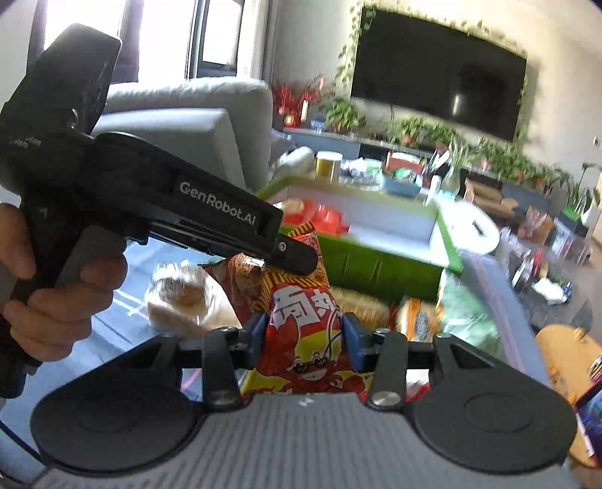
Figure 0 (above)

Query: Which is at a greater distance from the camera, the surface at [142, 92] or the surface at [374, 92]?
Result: the surface at [374, 92]
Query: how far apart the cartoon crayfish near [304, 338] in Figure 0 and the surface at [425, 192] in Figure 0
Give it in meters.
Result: 1.085m
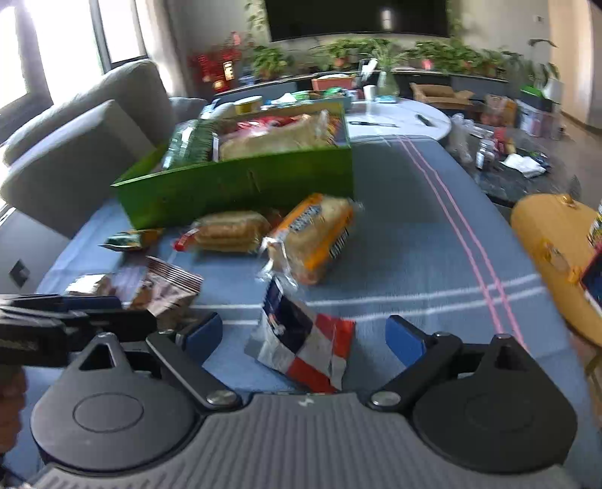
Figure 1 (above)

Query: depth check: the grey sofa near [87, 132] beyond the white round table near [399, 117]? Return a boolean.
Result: false
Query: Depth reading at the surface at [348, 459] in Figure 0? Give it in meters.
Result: 0.042m
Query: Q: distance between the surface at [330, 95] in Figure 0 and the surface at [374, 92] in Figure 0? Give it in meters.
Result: 0.369m
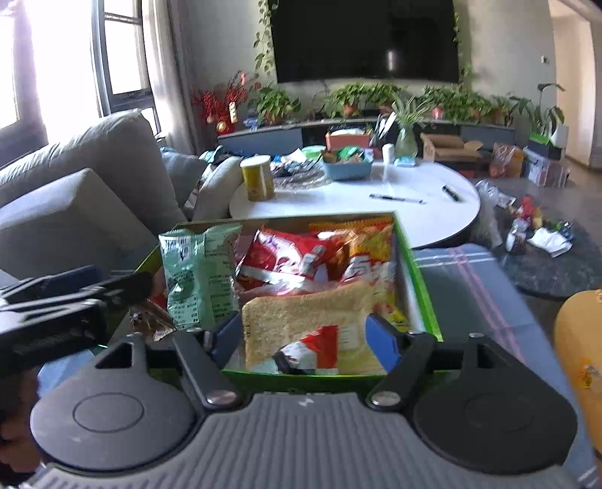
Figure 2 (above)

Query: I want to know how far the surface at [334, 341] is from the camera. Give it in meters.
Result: 0.186m
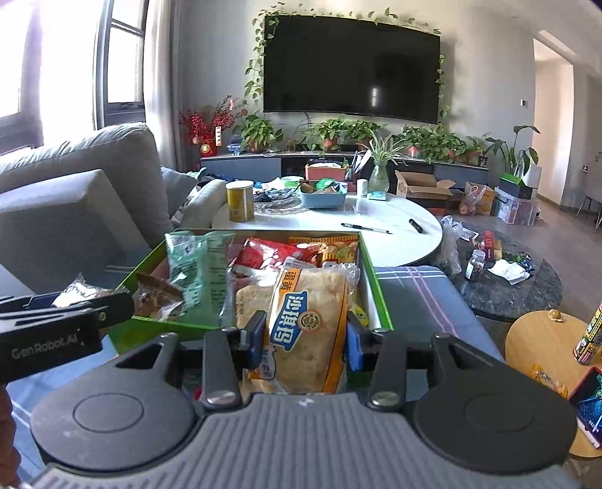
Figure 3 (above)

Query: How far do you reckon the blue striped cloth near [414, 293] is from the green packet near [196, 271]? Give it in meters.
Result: 0.275m
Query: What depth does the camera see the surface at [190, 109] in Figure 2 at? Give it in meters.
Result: 1.864m
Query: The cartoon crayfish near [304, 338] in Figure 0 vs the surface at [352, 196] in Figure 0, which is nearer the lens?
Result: the cartoon crayfish near [304, 338] in Figure 0
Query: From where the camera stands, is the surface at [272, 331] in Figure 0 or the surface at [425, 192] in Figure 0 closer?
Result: the surface at [272, 331] in Figure 0
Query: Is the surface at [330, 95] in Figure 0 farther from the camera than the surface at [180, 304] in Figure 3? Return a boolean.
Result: true
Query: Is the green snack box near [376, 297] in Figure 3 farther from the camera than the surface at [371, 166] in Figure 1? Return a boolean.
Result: false
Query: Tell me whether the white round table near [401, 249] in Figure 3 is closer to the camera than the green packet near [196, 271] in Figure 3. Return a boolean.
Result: false
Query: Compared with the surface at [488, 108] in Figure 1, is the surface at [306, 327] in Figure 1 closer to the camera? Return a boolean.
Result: true
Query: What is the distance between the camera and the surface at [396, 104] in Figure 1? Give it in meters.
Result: 0.920m
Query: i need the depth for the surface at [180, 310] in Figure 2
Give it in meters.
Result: 0.218m
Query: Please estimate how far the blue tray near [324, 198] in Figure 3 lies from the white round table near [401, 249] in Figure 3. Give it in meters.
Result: 0.342m
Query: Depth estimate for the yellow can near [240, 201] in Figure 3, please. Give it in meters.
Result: 0.814m
